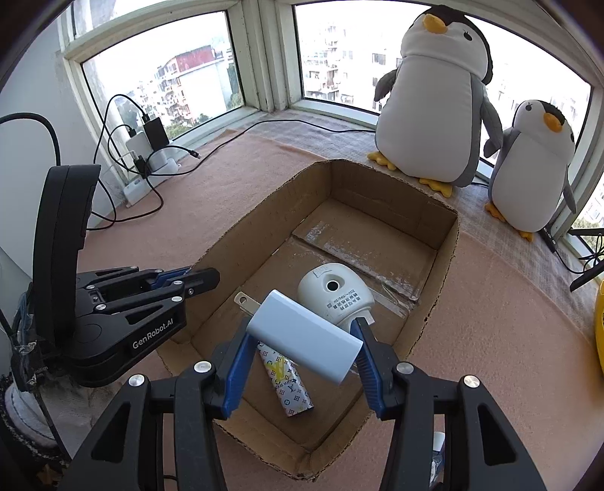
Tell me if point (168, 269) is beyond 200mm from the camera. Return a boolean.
true
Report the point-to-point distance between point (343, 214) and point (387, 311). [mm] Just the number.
128
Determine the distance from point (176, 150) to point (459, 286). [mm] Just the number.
542
